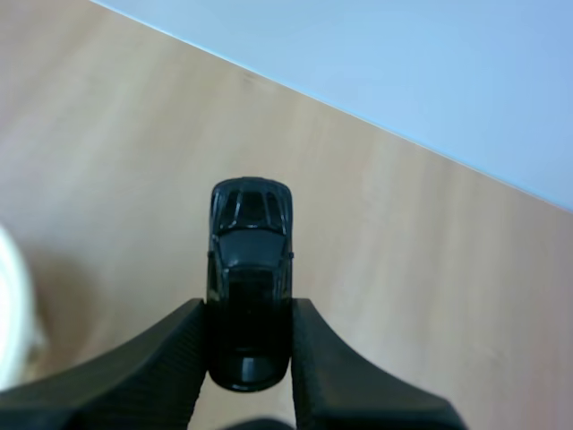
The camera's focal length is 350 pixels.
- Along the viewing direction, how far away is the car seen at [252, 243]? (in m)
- The distance from the camera to the car seen at [252, 243] is 0.105 metres.
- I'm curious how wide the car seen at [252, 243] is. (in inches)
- For the car seen at [252, 243], the width is 1.0 inches.
